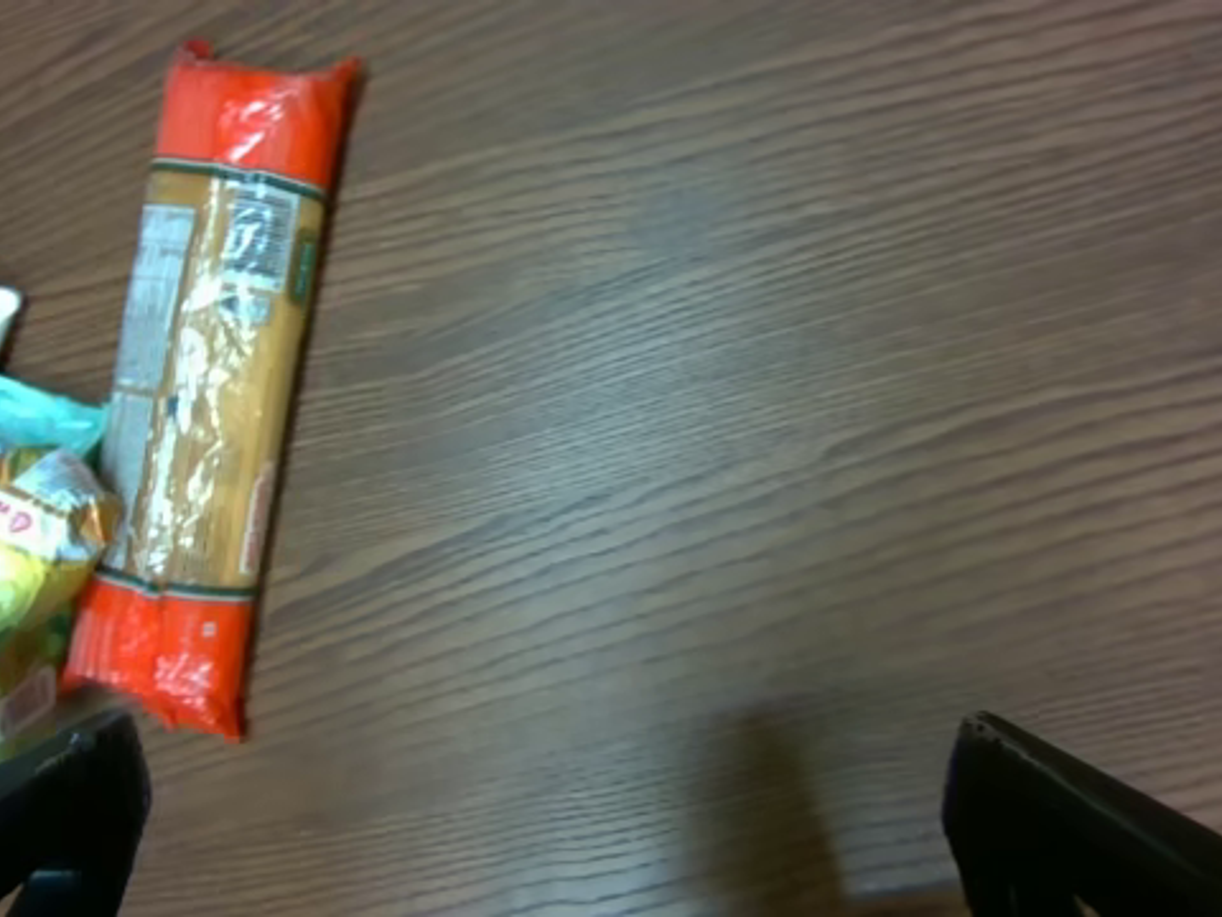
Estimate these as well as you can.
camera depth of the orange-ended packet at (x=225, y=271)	35.2 centimeters
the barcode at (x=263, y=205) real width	2.7 centimeters
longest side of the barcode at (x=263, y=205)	4.2 centimeters
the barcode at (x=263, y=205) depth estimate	35.3 centimeters
